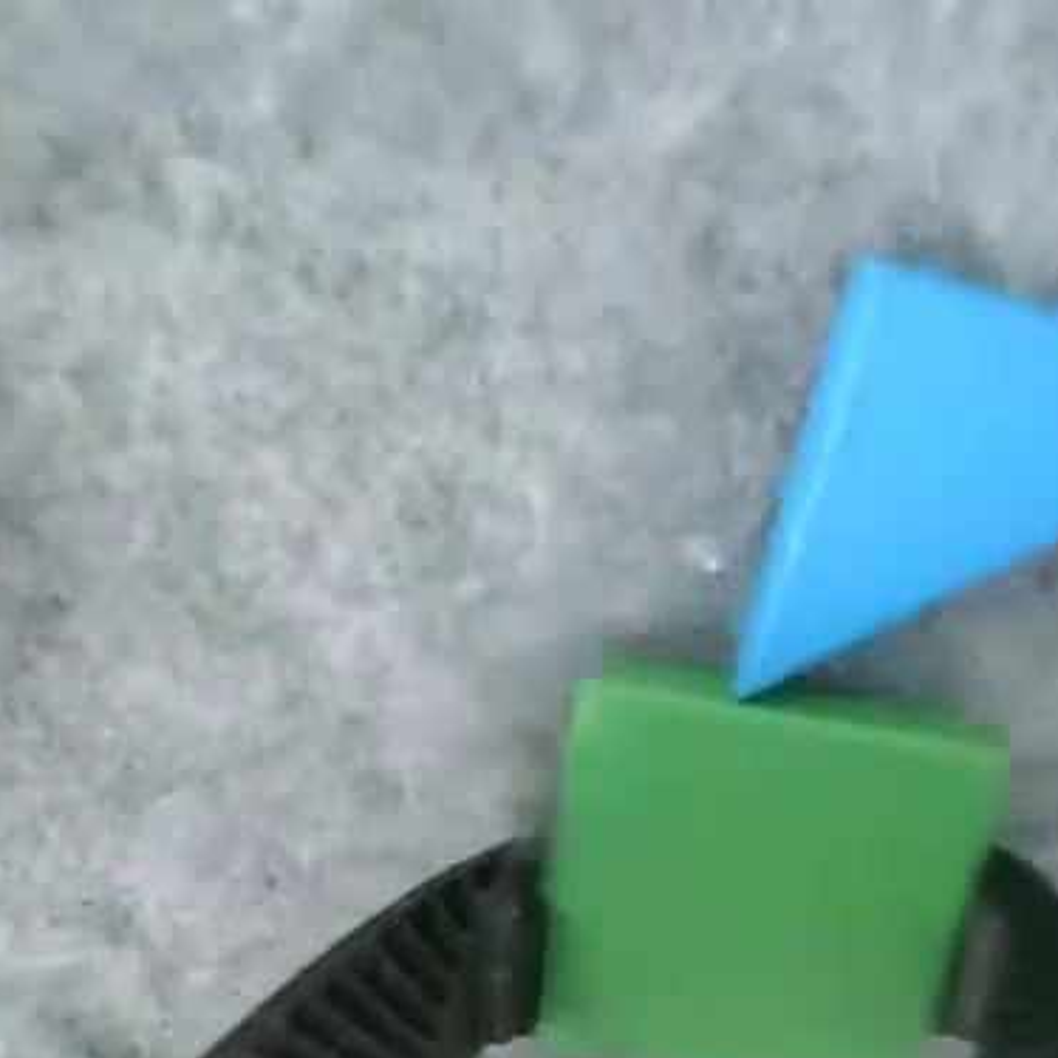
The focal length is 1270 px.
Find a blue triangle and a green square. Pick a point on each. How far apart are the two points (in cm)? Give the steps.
Blue triangle: at (985, 456), depth ≈ 9.4 cm
Green square: at (768, 878), depth ≈ 10.9 cm
Offset across the image ≈ 3.7 cm
Depth offset = 10.9 - 9.4 = 1.5 cm
Straight-line distance = sqrt(offset across the image^2 + depth offset^2) = sqrt(3.7^2 + 1.5^2) = 4.0 cm
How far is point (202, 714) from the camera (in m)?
0.111
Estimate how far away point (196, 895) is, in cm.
11.9
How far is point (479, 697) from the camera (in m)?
0.110
